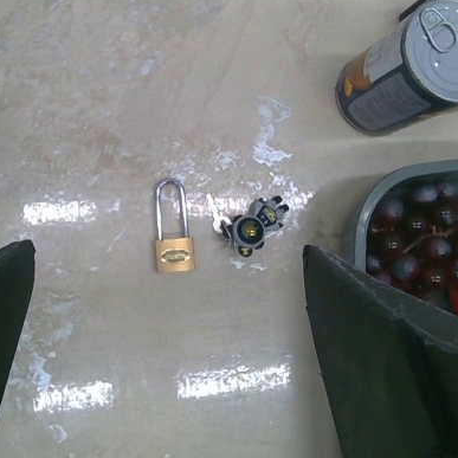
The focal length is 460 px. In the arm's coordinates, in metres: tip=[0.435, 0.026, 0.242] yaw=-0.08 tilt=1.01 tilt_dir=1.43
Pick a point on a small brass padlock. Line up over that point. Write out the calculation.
Small brass padlock: pixel (175, 253)
Spot straight below the gripper: (151, 253)
Error right in the image ≈ 0.019 m
Error up in the image ≈ 0.001 m
Image right, in the arm's axes = (cos(yaw), sin(yaw)) = (cos(-0.08), sin(-0.08)) = (0.997, -0.080)
Image up, in the arm's axes = (-sin(yaw), cos(yaw)) = (0.080, 0.997)
Move = error right × image right + error up × image up = 0.019 × (0.997, -0.080) + 0.001 × (0.080, 0.997) = (0.019, -0.001) m
Target = tip + move = (0.435, 0.026) + (0.019, -0.001) = (0.454, 0.025) m
Length of the move = √(0.019² + (-0.001)²) = 0.019 m
Lined up before the move (within 0.02 m)? 0.019 < 0.02, so yes
